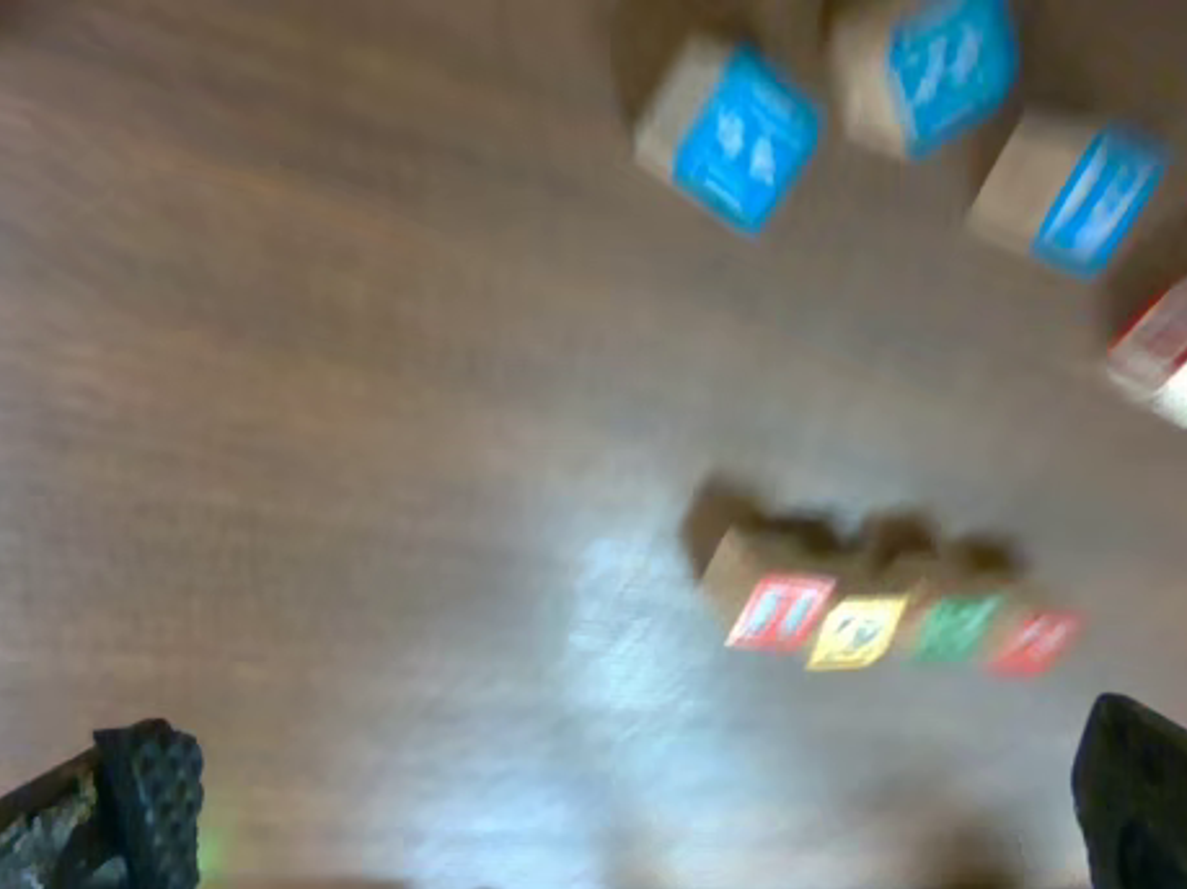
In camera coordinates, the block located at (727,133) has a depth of 203 mm.
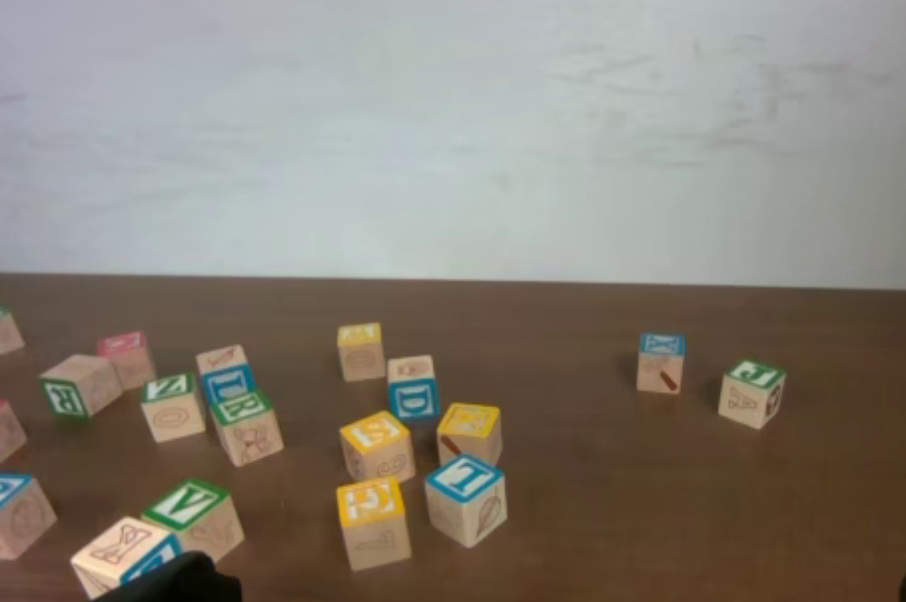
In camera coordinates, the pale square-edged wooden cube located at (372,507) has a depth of 315 mm.
